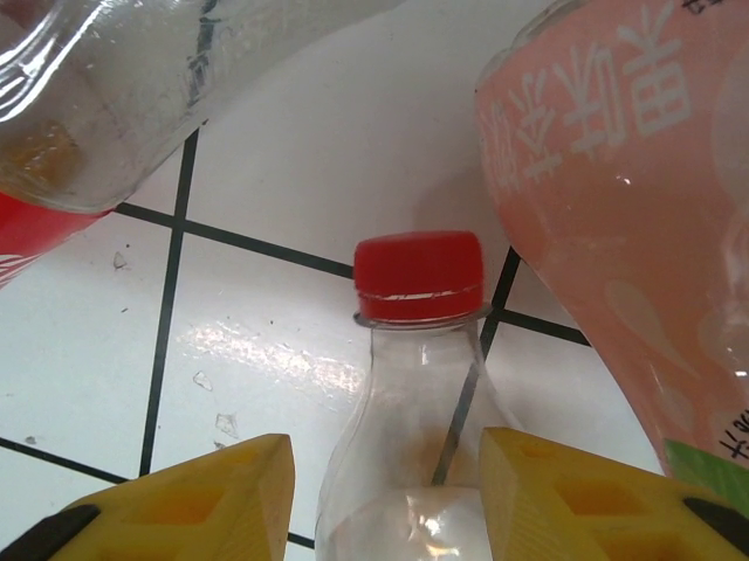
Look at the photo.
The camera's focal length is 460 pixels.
Question: In the camera's image, would moving the red-capped bottle near (x=418, y=275) straight to the right head it toward the pink bottle near (x=620, y=234)?
1. yes
2. no
Answer: 1. yes

Question: To swap the red-capped bottle near (x=418, y=275) and the pink bottle near (x=620, y=234), which way should someone at the camera slide the red-capped bottle near (x=418, y=275), left or right?
1. left
2. right
Answer: 2. right

